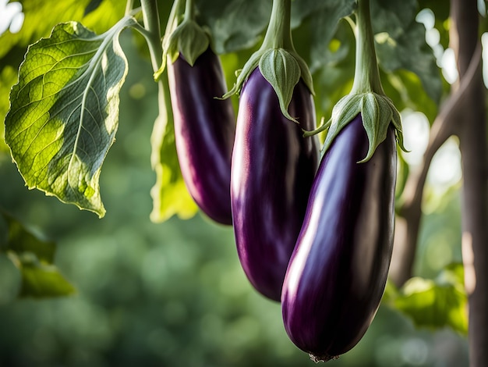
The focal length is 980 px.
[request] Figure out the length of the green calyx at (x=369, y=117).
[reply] Maybe 7.5 cm.
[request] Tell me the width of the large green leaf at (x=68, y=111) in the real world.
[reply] 9.2 cm or so.
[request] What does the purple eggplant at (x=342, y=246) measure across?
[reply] roughly 6.7 cm
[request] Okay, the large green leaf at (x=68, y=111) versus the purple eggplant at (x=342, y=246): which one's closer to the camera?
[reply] The purple eggplant is closer to the camera.
